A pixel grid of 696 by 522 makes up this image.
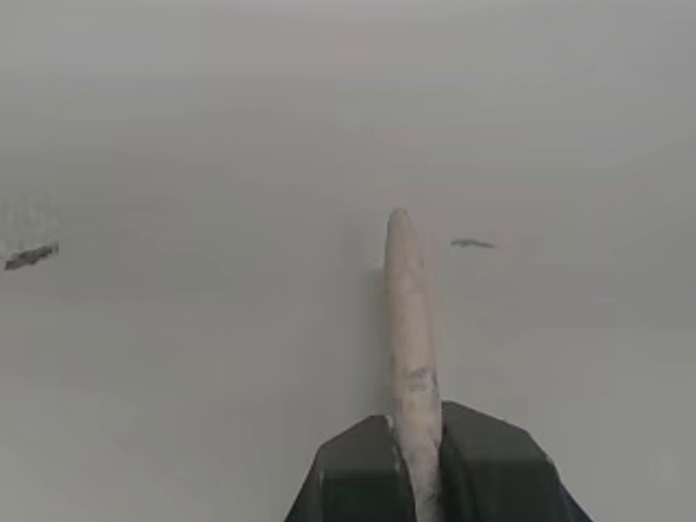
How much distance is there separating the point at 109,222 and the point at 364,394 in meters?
0.047

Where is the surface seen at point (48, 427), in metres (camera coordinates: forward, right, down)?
(0.101, -0.036, 0.020)

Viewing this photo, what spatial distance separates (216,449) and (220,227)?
36mm

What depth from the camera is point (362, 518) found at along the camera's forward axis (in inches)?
2.70

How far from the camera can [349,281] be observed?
117 millimetres

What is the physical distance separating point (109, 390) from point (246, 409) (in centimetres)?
1.7

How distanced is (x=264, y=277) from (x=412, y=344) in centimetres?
2.6

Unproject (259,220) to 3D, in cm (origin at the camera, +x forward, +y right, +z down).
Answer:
(12.4, -1.3, -0.6)

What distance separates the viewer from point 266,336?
110 millimetres

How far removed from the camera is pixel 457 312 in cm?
11.4

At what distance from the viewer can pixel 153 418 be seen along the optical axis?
0.334 feet

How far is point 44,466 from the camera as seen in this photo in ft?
0.319

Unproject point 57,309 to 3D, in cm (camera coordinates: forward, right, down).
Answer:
(11.3, -3.9, 0.7)

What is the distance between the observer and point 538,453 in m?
0.078

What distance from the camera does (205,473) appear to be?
0.318 ft

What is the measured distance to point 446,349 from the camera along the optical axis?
4.32 inches
